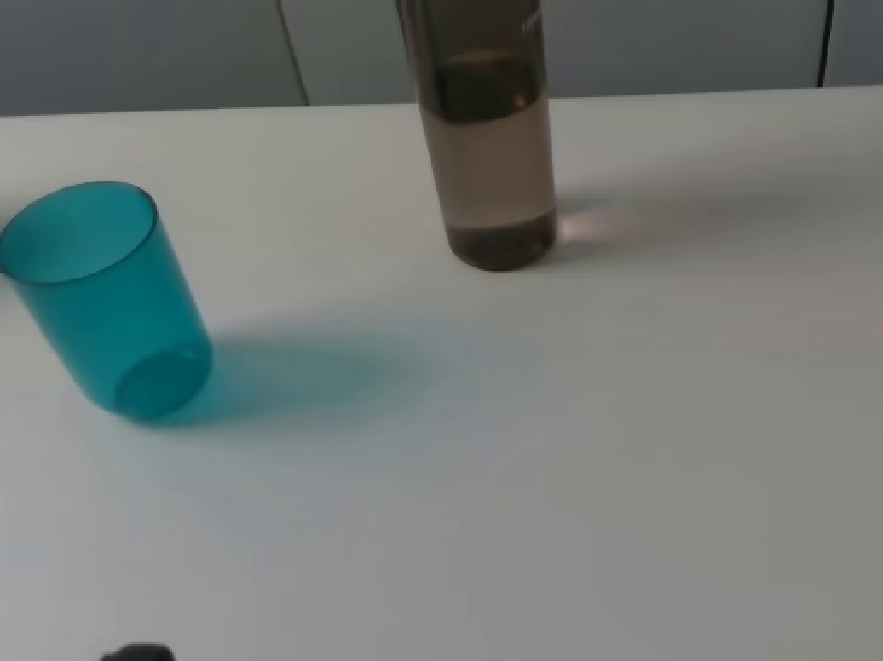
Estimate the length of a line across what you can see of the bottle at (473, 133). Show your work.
Actual span ≈ 6.0 cm
Endpoints: (427, 137), (547, 128)
Apparent span = √((547 - 427)² + (137 - 128)²) = 120 px
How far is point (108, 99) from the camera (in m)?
0.853
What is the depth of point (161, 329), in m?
0.474
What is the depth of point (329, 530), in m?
0.456
